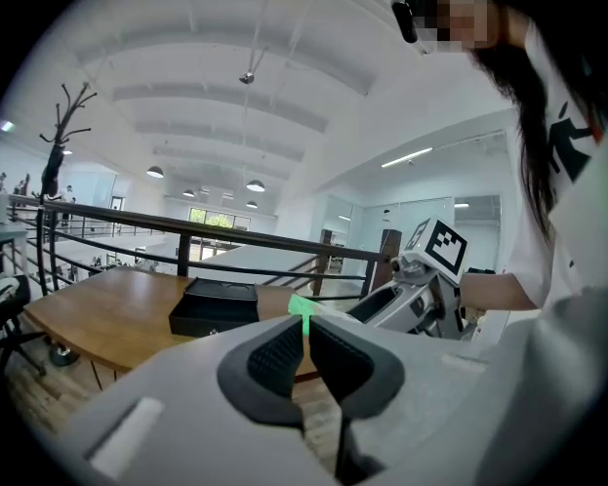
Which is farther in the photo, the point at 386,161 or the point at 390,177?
the point at 390,177

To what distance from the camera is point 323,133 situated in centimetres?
297.5

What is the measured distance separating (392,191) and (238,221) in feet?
18.38

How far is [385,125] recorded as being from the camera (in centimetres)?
136.8

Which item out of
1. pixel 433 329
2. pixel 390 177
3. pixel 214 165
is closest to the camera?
pixel 433 329

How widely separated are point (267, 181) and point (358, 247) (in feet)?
13.26

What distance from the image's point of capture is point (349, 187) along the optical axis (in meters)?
3.80

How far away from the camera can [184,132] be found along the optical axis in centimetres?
285.8

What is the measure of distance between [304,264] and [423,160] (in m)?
3.32

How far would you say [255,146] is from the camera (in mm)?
3695

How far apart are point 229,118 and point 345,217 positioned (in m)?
4.06

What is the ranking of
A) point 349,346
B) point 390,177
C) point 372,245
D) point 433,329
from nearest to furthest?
point 349,346, point 433,329, point 390,177, point 372,245

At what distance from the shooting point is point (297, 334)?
92 millimetres

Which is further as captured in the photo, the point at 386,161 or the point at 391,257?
the point at 386,161

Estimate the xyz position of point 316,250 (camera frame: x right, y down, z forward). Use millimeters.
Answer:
(87, 51, 1004)

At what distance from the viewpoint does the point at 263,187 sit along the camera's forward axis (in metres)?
3.83

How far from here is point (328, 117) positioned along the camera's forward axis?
2.63 m

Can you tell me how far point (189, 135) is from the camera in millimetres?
2937

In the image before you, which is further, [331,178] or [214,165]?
[214,165]

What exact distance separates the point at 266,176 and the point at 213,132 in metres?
2.31

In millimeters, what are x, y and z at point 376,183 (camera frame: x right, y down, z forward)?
(2000, -1647, 3705)

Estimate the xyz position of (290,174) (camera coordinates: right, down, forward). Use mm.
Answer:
(-479, -2400, 4864)

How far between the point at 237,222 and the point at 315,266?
456.7 centimetres
